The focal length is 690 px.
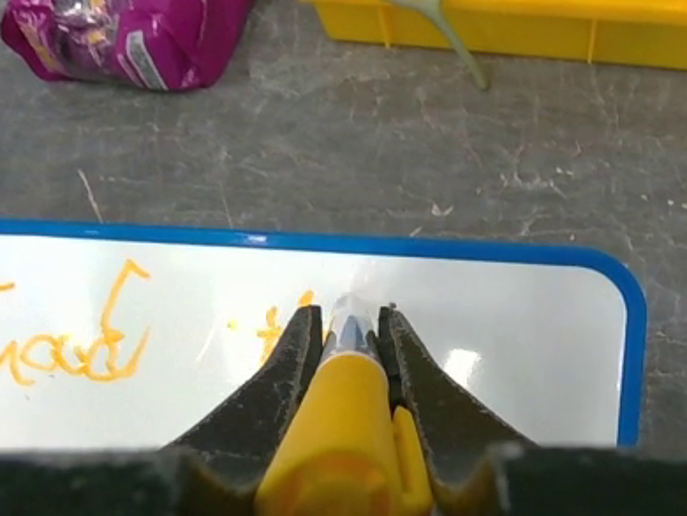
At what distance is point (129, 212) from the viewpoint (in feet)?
1.432

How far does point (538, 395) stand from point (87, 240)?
16.8 centimetres

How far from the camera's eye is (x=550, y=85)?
16.07 inches

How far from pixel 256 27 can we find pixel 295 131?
10.0 cm

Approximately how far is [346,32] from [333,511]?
0.415 metres

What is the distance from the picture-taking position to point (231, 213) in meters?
0.419

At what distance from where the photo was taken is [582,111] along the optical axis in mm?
396

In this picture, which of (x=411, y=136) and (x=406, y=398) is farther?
(x=411, y=136)

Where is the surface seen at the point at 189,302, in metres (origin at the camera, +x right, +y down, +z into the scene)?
(-0.055, 0.016, 0.248)

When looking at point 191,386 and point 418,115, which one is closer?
point 191,386

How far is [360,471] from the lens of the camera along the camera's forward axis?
6.9cm

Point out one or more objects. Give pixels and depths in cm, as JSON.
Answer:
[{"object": "board", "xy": [524, 340], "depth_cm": 21.9}, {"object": "yellow-orange marker", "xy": [339, 455], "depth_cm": 6.9}]

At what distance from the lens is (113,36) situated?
0.439 m

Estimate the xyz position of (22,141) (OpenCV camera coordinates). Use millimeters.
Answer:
(-225, -82, 485)

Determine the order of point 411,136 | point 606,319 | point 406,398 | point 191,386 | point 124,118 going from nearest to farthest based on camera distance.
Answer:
point 406,398
point 606,319
point 191,386
point 411,136
point 124,118

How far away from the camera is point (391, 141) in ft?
1.365

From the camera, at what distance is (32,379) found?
26.8 centimetres

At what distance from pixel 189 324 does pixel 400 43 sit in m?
0.266
